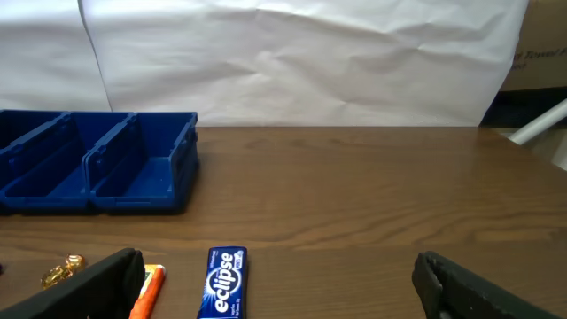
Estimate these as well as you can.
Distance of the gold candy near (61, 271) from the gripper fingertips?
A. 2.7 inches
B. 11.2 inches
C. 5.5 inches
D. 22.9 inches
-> B. 11.2 inches
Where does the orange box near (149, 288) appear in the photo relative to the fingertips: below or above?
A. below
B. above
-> A. below
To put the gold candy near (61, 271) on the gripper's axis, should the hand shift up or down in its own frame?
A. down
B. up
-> A. down
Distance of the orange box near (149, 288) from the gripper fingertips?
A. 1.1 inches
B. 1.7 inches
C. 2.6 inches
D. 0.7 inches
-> B. 1.7 inches
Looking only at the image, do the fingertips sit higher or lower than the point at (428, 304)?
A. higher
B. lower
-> A. higher
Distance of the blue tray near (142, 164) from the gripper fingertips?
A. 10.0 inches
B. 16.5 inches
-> B. 16.5 inches
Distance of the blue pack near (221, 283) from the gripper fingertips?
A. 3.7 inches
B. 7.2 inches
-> B. 7.2 inches
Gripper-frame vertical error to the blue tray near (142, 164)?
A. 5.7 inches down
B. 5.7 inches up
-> A. 5.7 inches down
